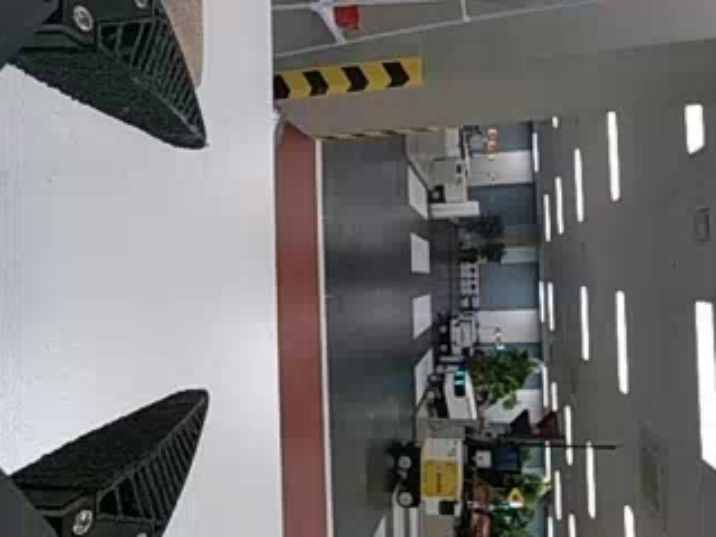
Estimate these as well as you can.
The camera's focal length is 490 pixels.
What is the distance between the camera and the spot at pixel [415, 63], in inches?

83.8

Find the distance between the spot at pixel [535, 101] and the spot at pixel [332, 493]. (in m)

2.771

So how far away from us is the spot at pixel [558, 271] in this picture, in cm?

862.1

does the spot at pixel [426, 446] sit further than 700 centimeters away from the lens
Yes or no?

no

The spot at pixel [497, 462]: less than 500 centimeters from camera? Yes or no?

no

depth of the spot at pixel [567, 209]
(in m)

8.309

